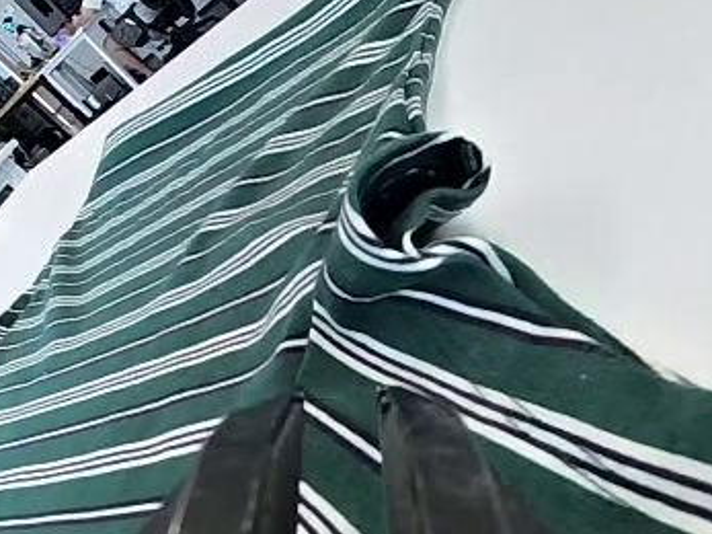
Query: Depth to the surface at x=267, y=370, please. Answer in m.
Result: Estimated at 0.176 meters.
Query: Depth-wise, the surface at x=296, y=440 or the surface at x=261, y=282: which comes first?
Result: The surface at x=296, y=440, by the look of it.
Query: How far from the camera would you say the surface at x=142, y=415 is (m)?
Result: It's about 0.214 meters away.
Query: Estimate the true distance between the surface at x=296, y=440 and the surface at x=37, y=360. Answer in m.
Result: My estimate is 0.291 meters.
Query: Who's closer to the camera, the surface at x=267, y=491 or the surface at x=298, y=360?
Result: The surface at x=267, y=491 is closest.
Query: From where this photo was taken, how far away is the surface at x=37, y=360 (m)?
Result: It's about 0.328 meters away.
